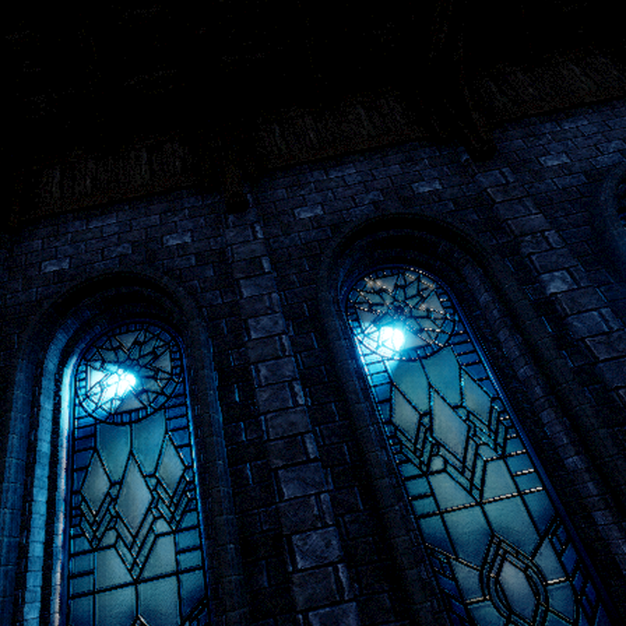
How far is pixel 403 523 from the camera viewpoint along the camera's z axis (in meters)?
3.44

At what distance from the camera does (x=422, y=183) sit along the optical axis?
5.43 m

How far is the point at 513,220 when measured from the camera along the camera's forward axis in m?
5.06

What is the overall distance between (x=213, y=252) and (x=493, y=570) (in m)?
3.90

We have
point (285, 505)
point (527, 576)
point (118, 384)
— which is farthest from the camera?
point (118, 384)

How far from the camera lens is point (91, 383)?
4568mm

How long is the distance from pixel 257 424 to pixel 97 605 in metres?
1.97

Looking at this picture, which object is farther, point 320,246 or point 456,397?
point 320,246

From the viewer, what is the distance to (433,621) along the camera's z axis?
124 inches

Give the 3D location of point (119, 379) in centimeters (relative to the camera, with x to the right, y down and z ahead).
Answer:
(-207, 70, 460)

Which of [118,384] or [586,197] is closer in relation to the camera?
[118,384]

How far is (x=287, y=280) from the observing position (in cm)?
475

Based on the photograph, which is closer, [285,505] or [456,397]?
[285,505]

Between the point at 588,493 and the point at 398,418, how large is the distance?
1.52 meters

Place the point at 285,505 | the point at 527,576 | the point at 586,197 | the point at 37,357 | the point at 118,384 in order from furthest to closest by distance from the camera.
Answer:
1. the point at 586,197
2. the point at 118,384
3. the point at 37,357
4. the point at 527,576
5. the point at 285,505

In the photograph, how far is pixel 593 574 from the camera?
12.8ft

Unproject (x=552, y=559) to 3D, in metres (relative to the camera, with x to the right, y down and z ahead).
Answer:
(1.89, 1.97, 3.93)

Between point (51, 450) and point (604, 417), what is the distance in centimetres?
497

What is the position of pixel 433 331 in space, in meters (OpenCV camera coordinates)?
(1.24, 0.19, 4.91)

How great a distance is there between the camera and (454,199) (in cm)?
530

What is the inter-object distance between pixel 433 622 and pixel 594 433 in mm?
1875

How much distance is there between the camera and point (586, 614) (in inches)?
148

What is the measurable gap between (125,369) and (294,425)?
202cm
